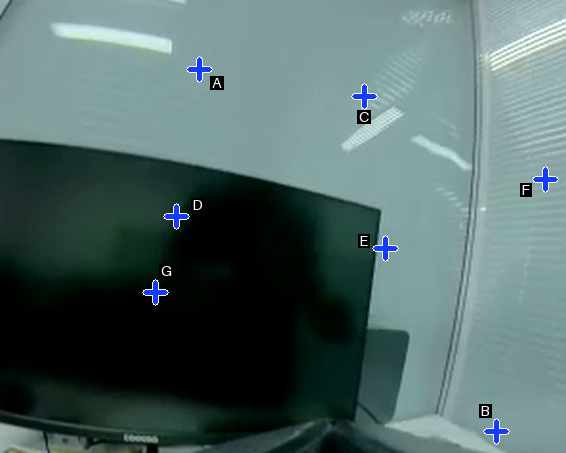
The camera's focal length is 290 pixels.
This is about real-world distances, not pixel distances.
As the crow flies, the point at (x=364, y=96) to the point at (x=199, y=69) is 37.0 cm.
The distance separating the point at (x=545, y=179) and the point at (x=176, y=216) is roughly 80.8 cm.
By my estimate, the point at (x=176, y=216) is 35.6 cm from the camera.
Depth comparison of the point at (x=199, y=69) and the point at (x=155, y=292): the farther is the point at (x=199, y=69).
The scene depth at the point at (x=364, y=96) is 66.0 cm.
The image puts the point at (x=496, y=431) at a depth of 47.7 cm.
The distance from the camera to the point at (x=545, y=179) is 55.3 cm.
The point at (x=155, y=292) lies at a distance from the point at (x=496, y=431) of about 81.4 cm.
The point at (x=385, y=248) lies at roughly 63.9 cm from the camera.
